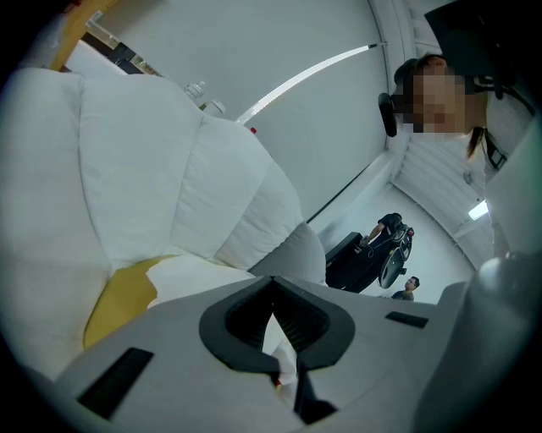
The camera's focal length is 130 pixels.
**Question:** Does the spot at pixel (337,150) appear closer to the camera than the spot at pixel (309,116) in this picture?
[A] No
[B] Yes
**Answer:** A

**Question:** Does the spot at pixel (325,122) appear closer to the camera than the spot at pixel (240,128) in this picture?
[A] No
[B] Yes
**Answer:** A

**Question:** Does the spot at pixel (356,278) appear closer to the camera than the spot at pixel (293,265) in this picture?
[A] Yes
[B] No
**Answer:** B

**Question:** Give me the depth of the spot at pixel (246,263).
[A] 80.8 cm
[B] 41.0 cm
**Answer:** B

